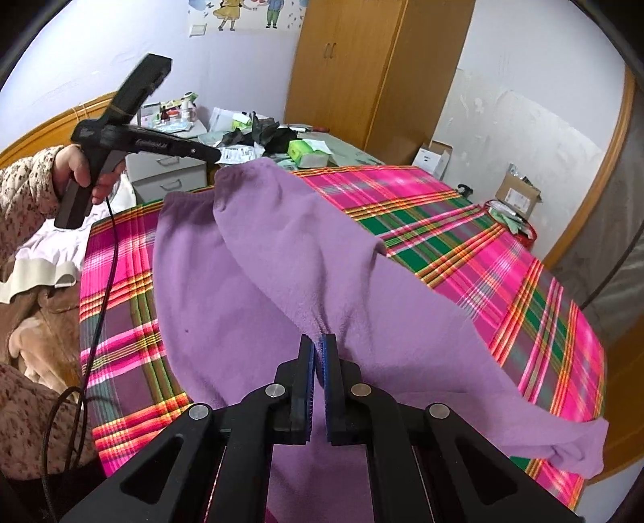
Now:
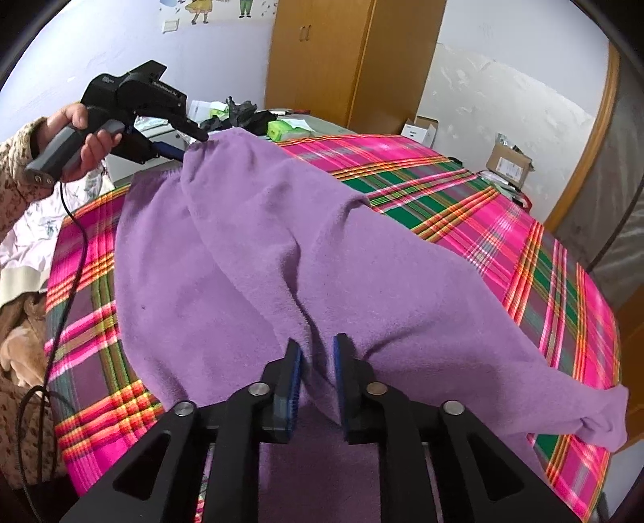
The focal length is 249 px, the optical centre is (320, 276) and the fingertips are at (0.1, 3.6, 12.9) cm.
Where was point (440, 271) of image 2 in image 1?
[436, 319]
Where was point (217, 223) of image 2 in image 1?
[253, 255]
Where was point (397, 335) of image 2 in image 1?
[401, 368]
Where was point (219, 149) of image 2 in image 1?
[248, 180]
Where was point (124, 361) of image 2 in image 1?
[169, 375]
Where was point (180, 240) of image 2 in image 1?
[217, 268]
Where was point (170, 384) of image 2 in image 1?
[216, 399]
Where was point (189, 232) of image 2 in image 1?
[226, 261]
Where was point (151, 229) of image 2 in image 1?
[187, 254]
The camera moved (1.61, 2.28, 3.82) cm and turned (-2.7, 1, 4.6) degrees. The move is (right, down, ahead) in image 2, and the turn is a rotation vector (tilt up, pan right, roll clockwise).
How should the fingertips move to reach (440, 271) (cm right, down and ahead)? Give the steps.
Same point in image 1: (436, 319)
Lens distortion: too large to triangulate
Depth ≈ 15.4 cm
Right of the camera ≈ 8.1 cm
Down from the camera ≈ -0.3 cm
Offset = (right, down, depth) - fingertips = (8.1, -0.3, 15.4) - (0.1, 3.6, 12.9) = (8.0, -3.9, 2.5) cm
Would closing now pinch that exact spot? no
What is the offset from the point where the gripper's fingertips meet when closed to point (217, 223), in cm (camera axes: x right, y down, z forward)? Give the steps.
Same point in image 1: (253, 255)
Lens distortion: too large to triangulate
Depth ≈ 19.4 cm
Right of the camera ≈ -8.7 cm
Down from the camera ≈ -4.5 cm
Offset = (right, down, depth) - fingertips = (-8.7, -4.5, 19.4) - (0.1, 3.6, 12.9) = (-8.8, -8.1, 6.5) cm
Would closing now pinch that exact spot? no
